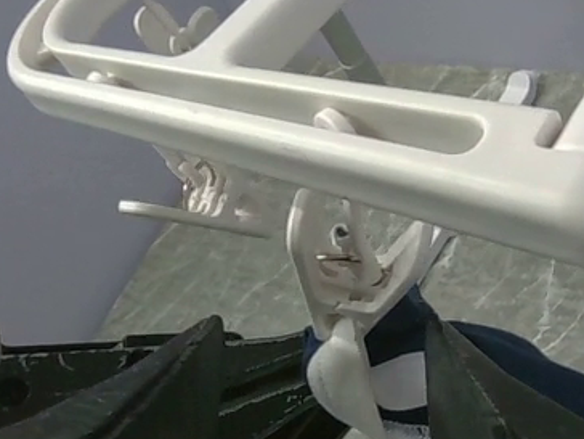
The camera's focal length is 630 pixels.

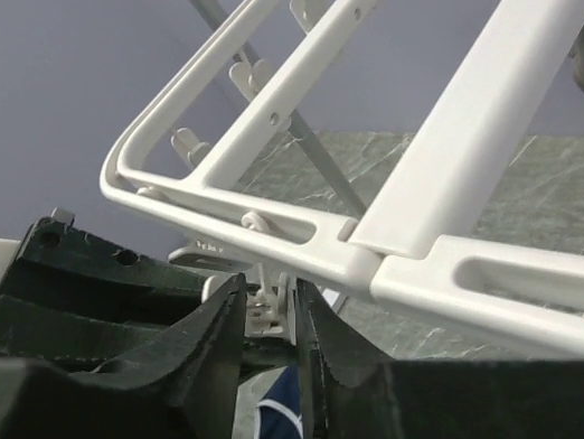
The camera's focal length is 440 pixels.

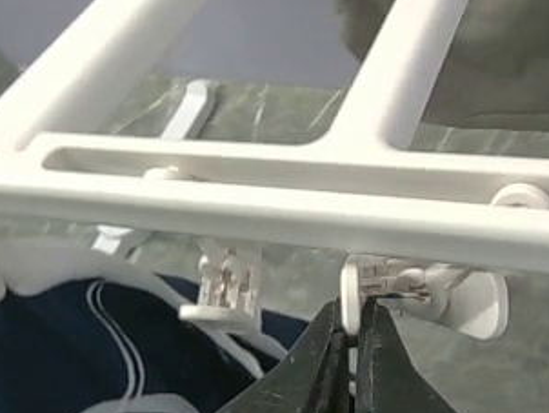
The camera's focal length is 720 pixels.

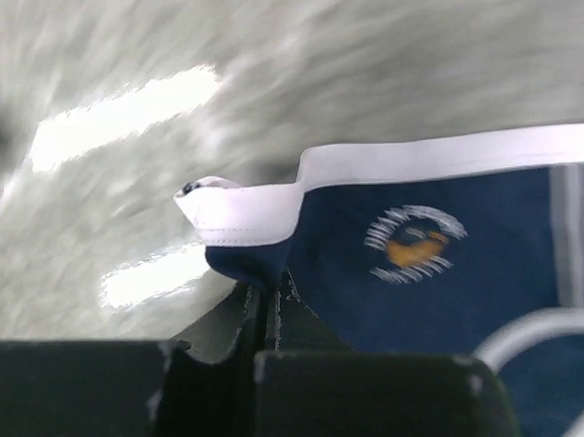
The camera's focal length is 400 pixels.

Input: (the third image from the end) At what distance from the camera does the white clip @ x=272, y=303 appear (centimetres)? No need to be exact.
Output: 16
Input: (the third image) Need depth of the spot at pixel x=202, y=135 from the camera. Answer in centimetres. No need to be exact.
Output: 84
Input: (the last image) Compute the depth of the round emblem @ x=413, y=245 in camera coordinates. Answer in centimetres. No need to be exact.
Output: 18
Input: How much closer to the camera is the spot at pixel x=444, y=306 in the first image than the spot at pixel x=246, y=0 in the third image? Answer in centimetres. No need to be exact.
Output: 12
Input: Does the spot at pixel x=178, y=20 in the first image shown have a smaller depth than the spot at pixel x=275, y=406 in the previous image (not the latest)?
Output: no
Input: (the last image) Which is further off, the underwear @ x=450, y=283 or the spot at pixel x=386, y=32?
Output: underwear @ x=450, y=283
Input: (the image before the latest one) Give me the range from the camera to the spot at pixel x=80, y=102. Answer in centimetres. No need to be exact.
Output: 19
